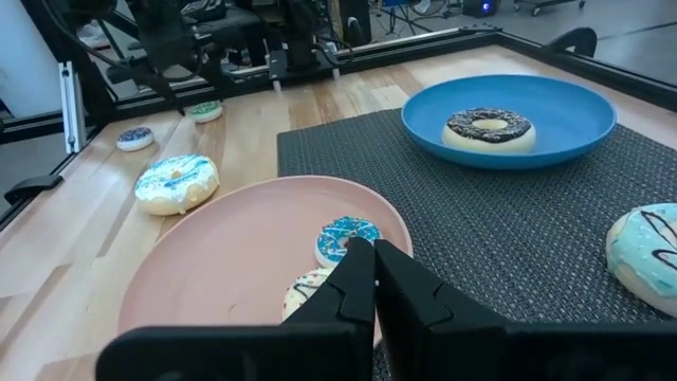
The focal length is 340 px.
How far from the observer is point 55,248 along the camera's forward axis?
1.071 feet

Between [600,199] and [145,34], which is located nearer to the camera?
[600,199]

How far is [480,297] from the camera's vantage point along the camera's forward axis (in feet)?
0.702

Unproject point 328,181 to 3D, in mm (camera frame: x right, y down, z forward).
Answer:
(-11, -10, 298)

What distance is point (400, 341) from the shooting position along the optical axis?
0.247 ft

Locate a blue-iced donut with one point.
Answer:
[344,237]

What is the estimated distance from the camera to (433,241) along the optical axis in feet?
0.850

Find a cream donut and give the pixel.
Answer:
(310, 291)

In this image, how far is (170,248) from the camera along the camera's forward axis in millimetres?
265

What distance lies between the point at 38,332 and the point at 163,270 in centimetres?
9.8

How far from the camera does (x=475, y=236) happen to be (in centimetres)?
25.7

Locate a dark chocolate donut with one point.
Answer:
(487,126)

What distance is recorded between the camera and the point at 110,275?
283 mm

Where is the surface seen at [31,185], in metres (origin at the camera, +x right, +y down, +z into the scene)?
(-0.389, -0.009, 0.428)

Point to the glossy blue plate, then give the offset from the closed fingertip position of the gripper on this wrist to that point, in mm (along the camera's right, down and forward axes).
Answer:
(578, 114), offset (233, -99, 242)

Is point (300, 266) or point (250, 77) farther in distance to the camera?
point (250, 77)

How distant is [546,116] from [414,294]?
0.381 meters

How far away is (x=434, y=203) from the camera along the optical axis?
0.295 m

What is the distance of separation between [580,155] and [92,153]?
0.611 meters

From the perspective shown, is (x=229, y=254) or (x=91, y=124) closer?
(x=229, y=254)

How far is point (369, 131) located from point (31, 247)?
37.3 cm
